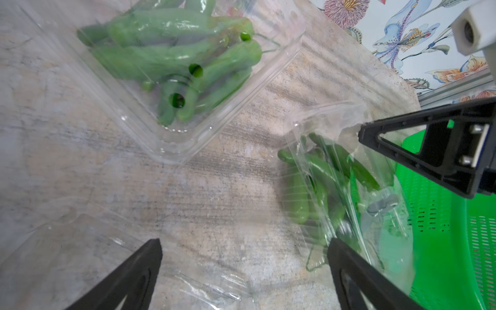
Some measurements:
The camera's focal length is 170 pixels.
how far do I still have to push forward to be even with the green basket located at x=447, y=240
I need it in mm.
62
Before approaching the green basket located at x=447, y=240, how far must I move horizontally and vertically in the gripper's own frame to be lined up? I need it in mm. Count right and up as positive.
(214, -75)
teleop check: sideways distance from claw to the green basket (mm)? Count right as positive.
214
